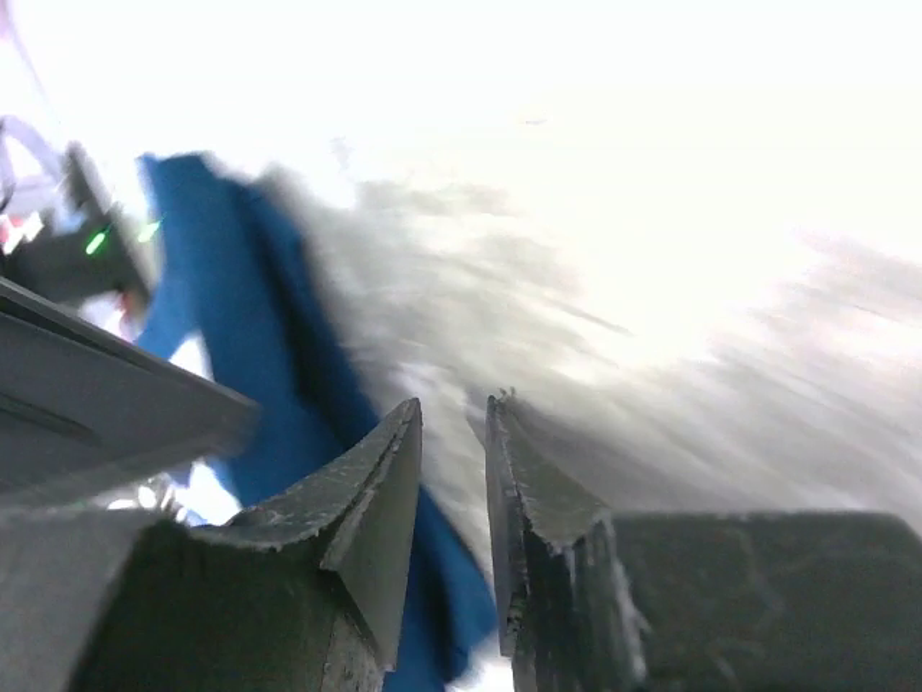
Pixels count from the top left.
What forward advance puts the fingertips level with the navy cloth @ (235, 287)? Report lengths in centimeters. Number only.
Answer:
5.5
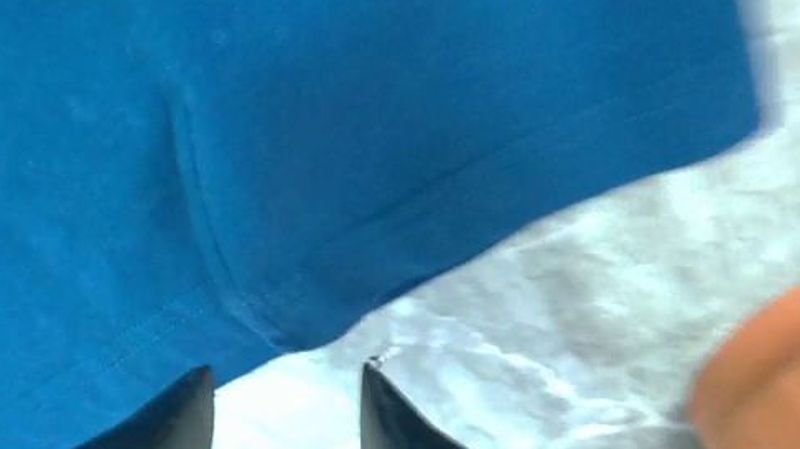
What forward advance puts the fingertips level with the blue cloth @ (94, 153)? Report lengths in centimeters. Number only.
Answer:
4.7
